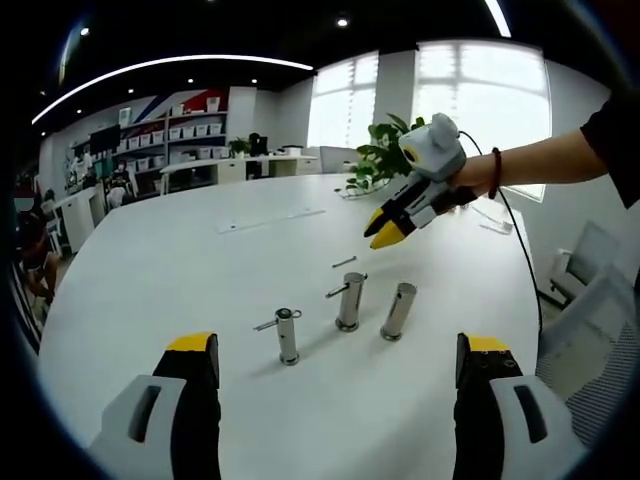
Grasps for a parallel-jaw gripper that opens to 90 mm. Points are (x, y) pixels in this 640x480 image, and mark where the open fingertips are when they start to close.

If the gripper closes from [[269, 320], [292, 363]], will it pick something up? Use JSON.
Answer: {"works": true}

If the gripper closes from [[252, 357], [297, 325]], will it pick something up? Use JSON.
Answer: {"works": true}

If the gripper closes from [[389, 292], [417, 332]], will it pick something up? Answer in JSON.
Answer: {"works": true}

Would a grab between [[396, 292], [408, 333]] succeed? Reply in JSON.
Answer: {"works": true}

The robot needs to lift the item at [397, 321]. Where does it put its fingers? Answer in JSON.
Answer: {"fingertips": [[380, 305], [417, 317]]}

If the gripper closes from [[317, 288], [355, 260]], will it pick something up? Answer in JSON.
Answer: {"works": false, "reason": "misses"}

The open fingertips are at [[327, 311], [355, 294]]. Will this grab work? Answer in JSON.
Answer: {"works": false, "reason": "too_narrow"}

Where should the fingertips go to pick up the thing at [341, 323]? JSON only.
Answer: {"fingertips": [[320, 297], [380, 306]]}

